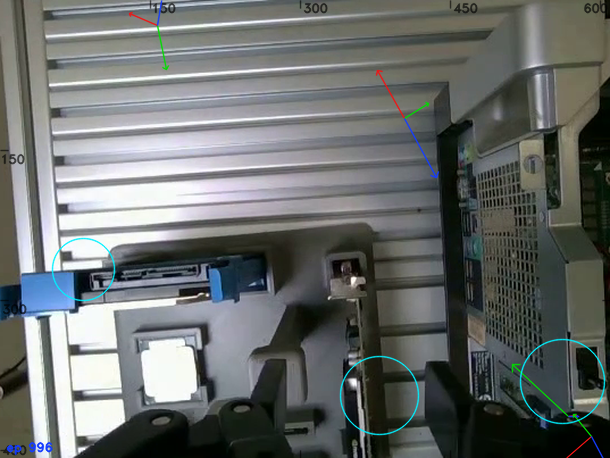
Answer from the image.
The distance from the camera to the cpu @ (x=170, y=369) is 36.0 centimetres.
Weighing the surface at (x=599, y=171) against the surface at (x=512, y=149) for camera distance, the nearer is the surface at (x=512, y=149).
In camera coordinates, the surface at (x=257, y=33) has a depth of 37.6 centimetres.
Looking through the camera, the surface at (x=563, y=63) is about 19.8 centimetres away.
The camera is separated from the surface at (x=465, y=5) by 36.6 centimetres.
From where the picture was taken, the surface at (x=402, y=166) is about 36.9 centimetres away.
